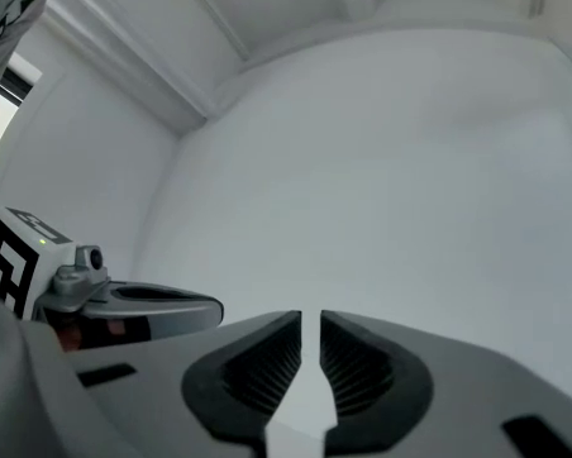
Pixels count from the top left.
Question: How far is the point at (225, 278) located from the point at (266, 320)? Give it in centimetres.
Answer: 63.3

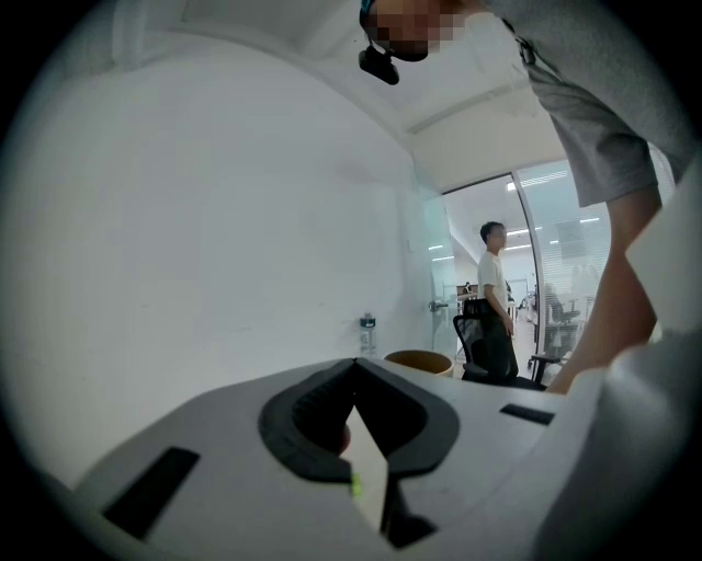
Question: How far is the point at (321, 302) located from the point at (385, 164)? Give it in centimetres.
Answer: 107.6

